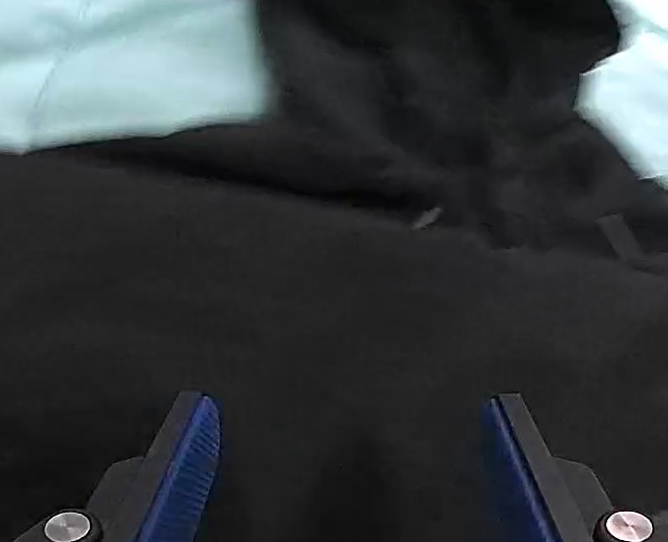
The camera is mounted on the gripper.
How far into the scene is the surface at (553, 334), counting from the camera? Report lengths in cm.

21.8 centimetres

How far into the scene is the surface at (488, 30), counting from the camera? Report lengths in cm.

33.5 centimetres

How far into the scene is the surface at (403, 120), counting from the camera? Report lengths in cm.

24.8 centimetres

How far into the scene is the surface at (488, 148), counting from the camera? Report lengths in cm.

26.6 centimetres

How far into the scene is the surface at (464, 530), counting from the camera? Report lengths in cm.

16.7 centimetres

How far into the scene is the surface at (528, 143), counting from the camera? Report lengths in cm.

28.6 centimetres

